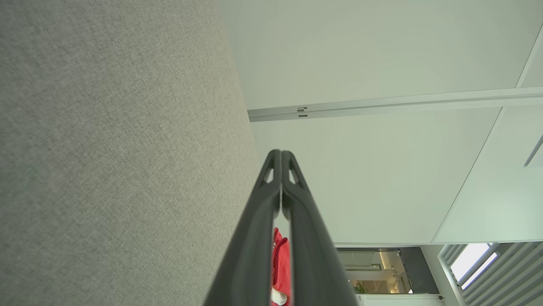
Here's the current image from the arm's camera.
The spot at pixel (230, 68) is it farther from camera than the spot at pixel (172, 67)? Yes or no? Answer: yes
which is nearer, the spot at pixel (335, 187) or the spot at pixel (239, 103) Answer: the spot at pixel (239, 103)
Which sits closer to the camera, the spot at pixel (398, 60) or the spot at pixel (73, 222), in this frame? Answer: the spot at pixel (73, 222)
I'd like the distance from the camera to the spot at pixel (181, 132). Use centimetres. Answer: around 21.2 cm
